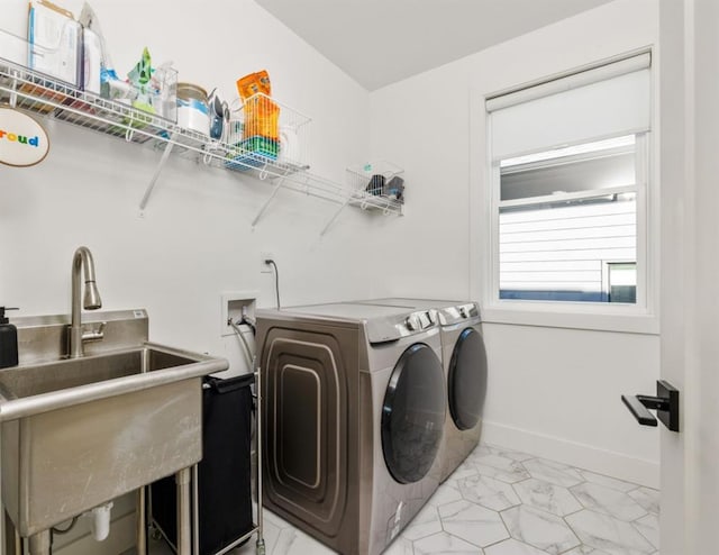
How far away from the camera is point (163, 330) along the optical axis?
155 cm

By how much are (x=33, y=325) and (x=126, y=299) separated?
30 centimetres

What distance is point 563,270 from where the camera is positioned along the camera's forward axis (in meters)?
2.27

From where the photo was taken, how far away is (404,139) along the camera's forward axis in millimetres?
2768

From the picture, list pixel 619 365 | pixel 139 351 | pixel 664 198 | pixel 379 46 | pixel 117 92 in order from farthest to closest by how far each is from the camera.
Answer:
1. pixel 379 46
2. pixel 619 365
3. pixel 139 351
4. pixel 117 92
5. pixel 664 198

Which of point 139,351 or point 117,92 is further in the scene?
point 139,351

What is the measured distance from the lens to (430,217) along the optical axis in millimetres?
2643

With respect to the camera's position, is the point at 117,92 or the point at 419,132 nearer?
the point at 117,92

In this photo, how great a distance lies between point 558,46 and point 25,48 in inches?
102

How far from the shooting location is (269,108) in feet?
5.33

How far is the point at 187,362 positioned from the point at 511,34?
105 inches

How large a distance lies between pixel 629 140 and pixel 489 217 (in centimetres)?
87

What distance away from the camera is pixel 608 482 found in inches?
76.7

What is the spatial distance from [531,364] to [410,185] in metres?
1.54

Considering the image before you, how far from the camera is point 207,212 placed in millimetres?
1733

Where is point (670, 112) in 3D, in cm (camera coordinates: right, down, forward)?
(57, -30, 65)

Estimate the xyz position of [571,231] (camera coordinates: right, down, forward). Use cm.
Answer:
(135, -29, 224)

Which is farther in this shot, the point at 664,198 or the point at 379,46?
the point at 379,46

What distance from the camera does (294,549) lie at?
1.45 meters

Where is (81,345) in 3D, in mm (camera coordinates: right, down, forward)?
(-986, 241, 1248)

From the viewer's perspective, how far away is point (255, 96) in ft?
5.22

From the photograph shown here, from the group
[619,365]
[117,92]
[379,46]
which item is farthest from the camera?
[379,46]

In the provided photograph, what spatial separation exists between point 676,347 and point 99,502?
1.28 m
